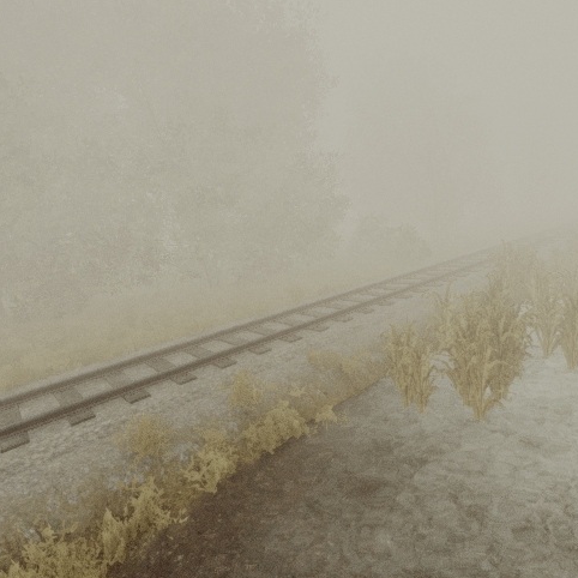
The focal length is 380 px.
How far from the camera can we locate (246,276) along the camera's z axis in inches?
870

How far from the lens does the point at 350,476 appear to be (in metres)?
5.63

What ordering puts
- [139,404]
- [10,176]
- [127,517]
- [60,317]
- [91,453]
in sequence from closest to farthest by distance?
[127,517]
[91,453]
[139,404]
[10,176]
[60,317]

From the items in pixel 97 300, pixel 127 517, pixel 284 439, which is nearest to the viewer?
pixel 127 517

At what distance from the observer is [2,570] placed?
451 centimetres

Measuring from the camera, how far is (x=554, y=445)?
19.2ft

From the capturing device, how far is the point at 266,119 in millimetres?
22937

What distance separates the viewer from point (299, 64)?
22.1 m

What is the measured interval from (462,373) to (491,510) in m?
2.64

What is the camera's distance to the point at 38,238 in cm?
2024

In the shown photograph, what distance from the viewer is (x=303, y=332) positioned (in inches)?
407

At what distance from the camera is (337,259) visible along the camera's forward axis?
2817cm

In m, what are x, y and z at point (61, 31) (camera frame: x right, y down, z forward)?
(-9.98, -11.28, 17.34)

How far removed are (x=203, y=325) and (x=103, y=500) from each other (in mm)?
7514

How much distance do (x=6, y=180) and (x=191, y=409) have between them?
13766mm

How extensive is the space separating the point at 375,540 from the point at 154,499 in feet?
9.69

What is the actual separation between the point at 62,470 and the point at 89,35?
19.6m

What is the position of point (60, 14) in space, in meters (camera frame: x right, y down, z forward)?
(-10.08, -12.07, 17.45)

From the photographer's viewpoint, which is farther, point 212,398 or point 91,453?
point 212,398

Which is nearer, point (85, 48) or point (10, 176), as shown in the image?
point (10, 176)

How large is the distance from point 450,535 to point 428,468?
121cm

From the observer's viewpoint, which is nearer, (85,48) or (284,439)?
(284,439)

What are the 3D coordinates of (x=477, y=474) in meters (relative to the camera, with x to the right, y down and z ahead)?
(2.72, 2.67, 5.40)
